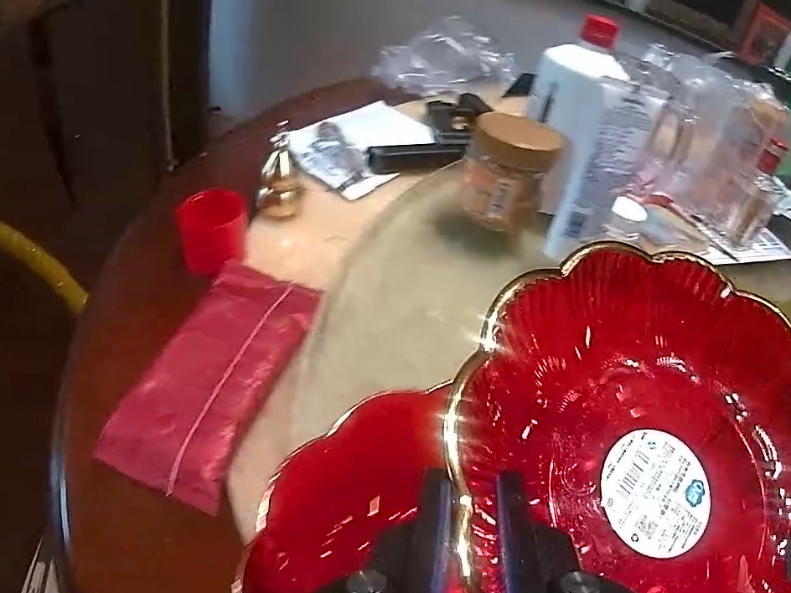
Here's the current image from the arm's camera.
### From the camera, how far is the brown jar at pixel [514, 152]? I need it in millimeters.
It's roughly 357 millimeters from the lens.

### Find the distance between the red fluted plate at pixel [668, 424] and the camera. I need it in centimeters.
Approximately 16.6 centimeters.

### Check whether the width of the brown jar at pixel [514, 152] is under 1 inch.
no

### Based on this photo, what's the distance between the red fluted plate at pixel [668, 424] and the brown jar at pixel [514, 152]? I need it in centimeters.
About 25.8 centimeters apart.

